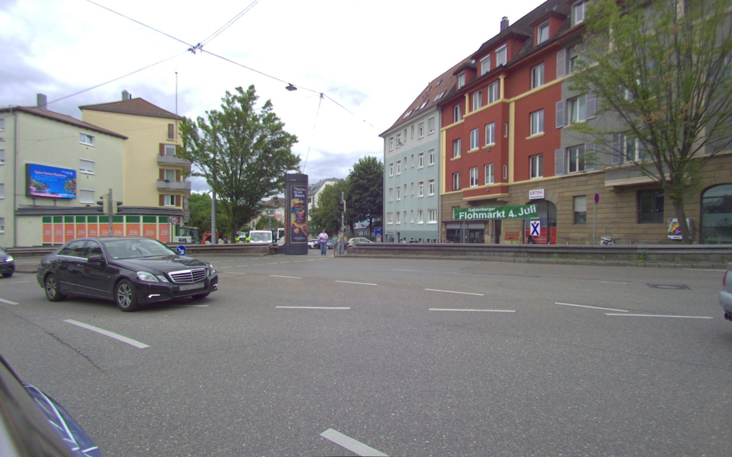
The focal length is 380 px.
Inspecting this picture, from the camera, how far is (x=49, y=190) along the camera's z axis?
34370 mm

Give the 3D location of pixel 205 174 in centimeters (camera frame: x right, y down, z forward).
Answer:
(-994, -330, 2441)

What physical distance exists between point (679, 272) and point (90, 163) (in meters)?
46.8

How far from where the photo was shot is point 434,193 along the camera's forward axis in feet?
133

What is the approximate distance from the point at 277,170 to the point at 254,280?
54.5 feet

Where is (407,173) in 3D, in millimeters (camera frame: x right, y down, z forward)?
(5741, -6424, 46394)

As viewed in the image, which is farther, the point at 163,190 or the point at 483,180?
the point at 163,190

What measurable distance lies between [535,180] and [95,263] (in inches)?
1086

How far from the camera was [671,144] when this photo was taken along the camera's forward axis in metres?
14.9

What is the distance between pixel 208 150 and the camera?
71.7 ft

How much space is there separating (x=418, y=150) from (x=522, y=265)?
31.2 m

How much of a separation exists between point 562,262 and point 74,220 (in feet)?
115

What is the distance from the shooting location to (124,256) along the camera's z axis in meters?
8.48

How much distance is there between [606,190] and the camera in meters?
23.2

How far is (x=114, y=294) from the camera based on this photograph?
7.45 metres

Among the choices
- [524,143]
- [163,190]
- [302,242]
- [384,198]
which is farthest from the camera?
[384,198]

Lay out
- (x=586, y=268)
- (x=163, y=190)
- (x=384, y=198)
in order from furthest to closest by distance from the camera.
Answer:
(x=384, y=198)
(x=163, y=190)
(x=586, y=268)

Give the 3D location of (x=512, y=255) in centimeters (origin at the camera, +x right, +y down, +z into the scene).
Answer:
(643, 117, 1608)

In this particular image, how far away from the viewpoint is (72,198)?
36.3 m

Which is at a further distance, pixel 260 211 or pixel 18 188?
pixel 18 188

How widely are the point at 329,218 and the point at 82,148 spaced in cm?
3882

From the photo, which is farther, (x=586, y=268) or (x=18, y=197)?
(x=18, y=197)

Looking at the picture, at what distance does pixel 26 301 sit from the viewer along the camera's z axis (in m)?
8.78
